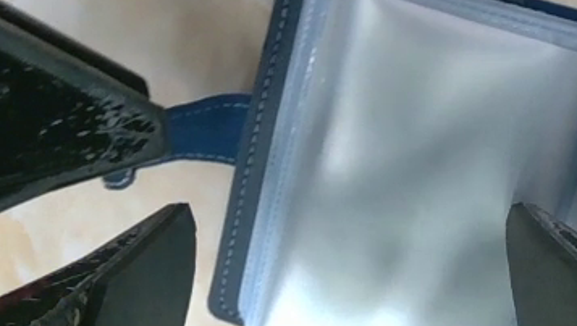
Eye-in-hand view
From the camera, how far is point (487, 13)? 138 mm.
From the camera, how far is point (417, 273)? 156 mm.
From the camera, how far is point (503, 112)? 140 mm.
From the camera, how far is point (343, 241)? 161 mm.
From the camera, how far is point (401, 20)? 142 mm.
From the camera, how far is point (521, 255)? 134 mm.
